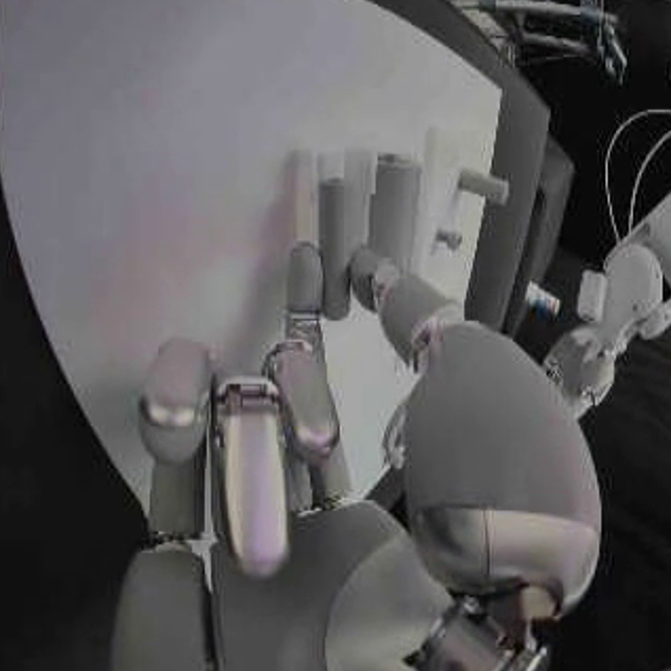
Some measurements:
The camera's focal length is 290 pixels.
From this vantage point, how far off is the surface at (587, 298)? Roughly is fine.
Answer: Its depth is about 25 centimetres.
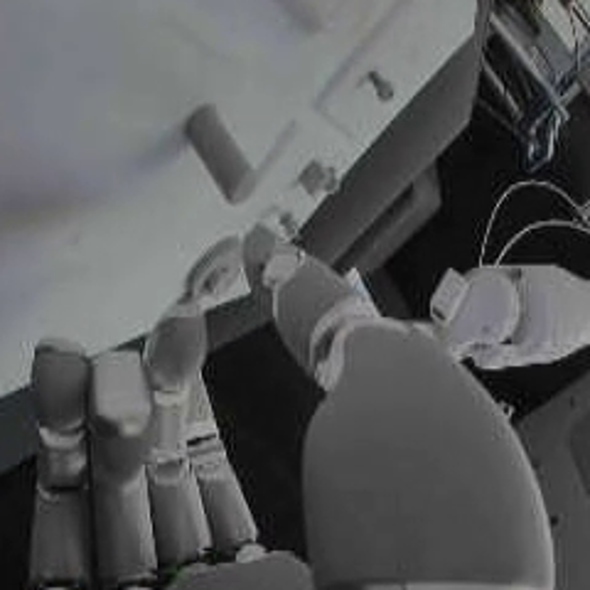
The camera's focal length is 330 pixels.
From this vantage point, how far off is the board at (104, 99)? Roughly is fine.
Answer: Its depth is about 11 centimetres.
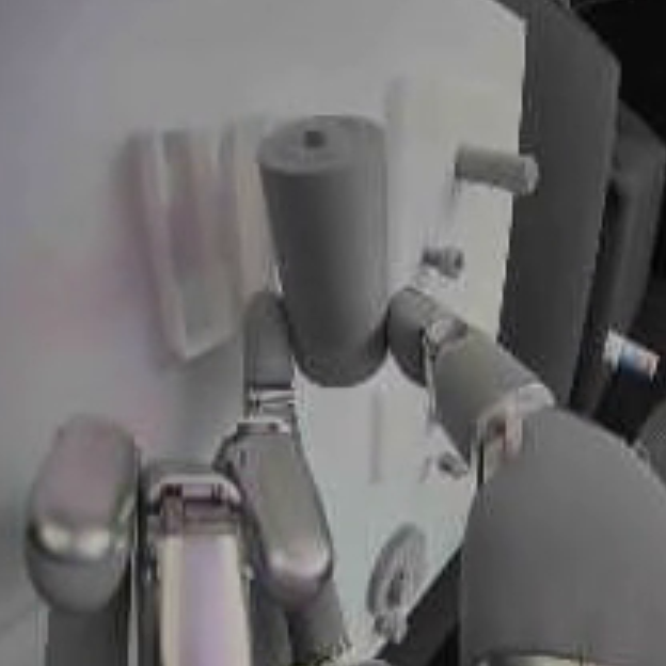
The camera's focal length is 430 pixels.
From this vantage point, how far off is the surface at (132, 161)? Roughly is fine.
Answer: Its depth is about 11 centimetres.
